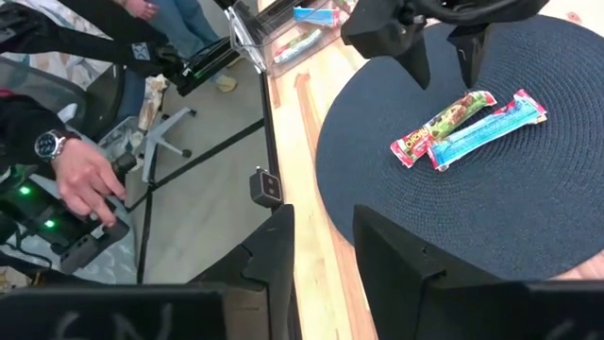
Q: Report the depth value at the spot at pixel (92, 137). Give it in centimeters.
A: 190.5 centimeters
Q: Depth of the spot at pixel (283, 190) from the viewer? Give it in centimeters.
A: 51.6 centimeters
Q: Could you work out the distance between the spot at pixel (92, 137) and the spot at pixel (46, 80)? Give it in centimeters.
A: 55.4 centimeters
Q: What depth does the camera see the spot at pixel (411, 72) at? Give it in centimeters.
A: 33.2 centimeters
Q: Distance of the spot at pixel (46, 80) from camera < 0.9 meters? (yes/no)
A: no
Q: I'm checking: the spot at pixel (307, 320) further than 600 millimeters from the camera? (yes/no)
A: no
